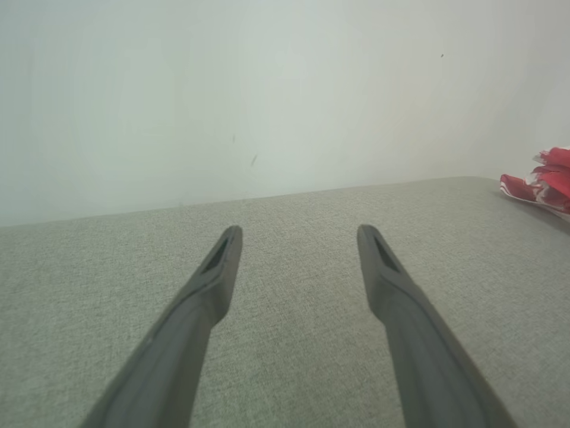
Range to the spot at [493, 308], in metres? 0.192 m
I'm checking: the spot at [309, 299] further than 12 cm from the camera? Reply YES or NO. YES
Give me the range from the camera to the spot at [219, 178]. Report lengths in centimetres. 48.5 cm
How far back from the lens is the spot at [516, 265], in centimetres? 24.3 cm
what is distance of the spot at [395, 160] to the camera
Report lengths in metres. 0.622 m
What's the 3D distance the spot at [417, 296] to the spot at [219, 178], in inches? 17.5 in
